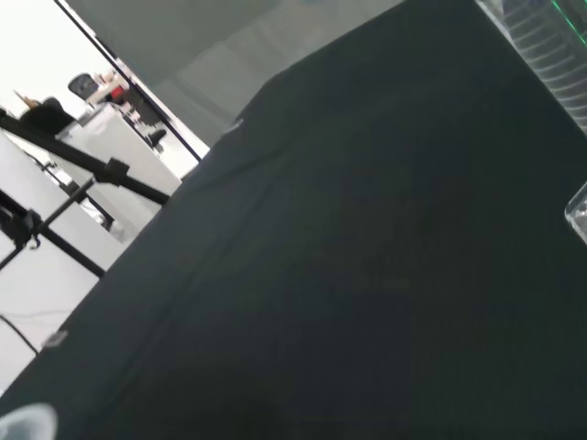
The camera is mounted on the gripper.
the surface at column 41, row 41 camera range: 493.8 centimeters.
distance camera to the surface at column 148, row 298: 55.8 centimeters.
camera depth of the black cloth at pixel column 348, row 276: 36.5 centimeters.
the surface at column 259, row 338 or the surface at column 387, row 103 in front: The surface at column 259, row 338.
